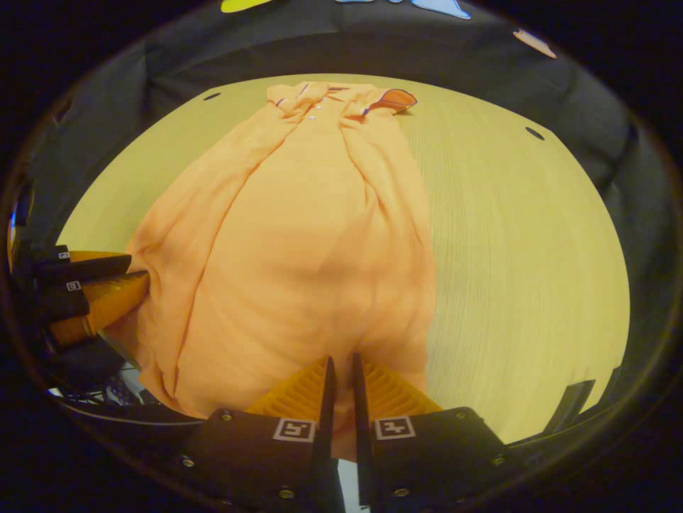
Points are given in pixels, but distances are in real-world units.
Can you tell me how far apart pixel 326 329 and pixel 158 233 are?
18.8 centimetres

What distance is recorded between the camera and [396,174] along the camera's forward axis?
19.8 centimetres

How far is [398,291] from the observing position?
151mm

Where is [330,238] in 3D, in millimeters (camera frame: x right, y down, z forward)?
(-8, -15, 170)

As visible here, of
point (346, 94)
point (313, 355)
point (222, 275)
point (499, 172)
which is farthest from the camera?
point (346, 94)

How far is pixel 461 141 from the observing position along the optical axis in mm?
245

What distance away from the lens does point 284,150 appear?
223mm

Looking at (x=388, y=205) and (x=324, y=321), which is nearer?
(x=324, y=321)

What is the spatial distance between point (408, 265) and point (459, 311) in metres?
0.054

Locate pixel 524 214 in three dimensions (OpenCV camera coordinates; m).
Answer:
(0.199, -0.054, 0.185)

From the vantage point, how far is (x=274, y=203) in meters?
0.187

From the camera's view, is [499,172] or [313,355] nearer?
[313,355]

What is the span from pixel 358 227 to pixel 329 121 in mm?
199

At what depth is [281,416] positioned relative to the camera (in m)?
0.073

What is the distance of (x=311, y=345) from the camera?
0.454 feet

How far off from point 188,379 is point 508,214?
1.090 ft

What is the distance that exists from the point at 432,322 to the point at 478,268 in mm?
65

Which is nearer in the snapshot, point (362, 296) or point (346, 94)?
point (362, 296)

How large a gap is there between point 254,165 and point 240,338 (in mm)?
189

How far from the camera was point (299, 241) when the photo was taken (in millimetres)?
170

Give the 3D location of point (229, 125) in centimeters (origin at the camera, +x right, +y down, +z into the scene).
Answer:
(-18.0, -24.2, 27.8)

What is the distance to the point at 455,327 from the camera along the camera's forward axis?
0.455 feet

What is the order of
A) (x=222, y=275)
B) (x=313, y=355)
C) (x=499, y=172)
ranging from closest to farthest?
(x=313, y=355), (x=222, y=275), (x=499, y=172)
